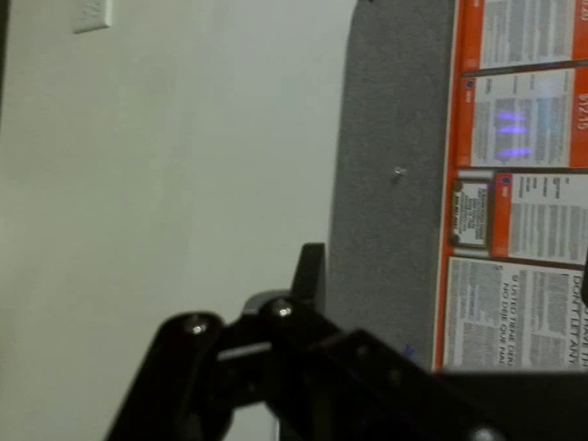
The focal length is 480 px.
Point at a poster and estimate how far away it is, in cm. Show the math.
Location: (538, 116)
Edge pixels: (540, 71), (540, 166)
Size in the image = 166 - 71 = 95 px
Real size: about 9.2 cm
Distance from the camera = focal length * real size / size in the image = 480 * 9.2 / 95 = 46.5 cm
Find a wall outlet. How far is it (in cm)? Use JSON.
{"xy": [93, 7], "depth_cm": 89.1}
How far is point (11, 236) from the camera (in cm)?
101.2
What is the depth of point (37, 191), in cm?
96.8
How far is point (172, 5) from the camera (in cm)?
77.7
